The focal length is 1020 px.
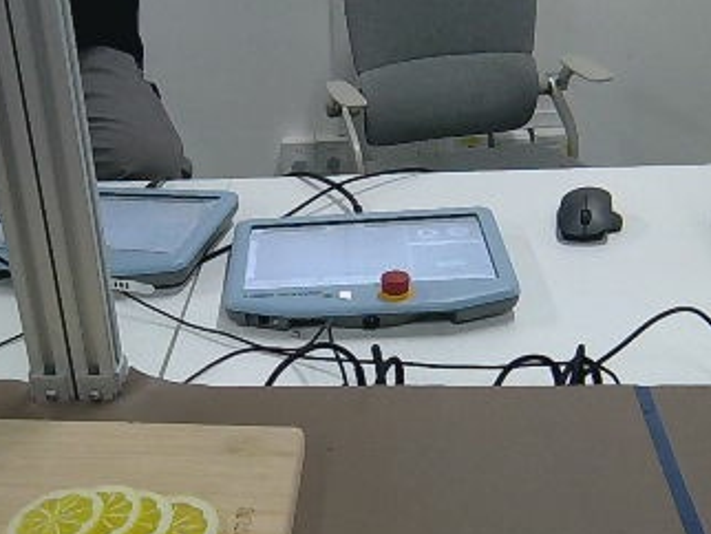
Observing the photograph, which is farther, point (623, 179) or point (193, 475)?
point (623, 179)

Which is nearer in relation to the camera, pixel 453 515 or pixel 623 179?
pixel 453 515

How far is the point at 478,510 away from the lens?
0.62 meters

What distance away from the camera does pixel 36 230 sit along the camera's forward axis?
65.9 cm

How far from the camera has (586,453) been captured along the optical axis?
672 mm

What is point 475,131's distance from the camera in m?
2.37

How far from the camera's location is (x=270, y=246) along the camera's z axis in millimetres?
1145

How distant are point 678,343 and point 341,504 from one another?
487 mm

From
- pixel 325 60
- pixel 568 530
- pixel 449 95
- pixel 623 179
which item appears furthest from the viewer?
pixel 325 60

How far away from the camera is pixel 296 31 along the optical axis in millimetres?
2531

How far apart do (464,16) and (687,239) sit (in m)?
1.26

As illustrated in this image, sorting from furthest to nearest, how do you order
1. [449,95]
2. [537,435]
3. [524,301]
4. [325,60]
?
[325,60] > [449,95] > [524,301] > [537,435]

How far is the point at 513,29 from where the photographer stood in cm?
236.3

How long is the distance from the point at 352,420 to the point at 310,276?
37.8 cm

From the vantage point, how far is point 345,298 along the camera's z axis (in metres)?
1.03

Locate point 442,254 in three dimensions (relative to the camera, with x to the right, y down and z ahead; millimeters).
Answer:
(92, -12, 1108)

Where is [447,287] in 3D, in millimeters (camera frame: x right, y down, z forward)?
(91, 22, 1040)

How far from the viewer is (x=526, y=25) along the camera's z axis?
236.5cm

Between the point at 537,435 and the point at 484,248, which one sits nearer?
the point at 537,435

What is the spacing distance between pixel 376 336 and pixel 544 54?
172.3 cm

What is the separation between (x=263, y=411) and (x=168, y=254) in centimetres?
45.3

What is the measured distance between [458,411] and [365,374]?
8.46 inches

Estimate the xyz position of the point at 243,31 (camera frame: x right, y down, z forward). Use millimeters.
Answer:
(-276, -576, 2530)
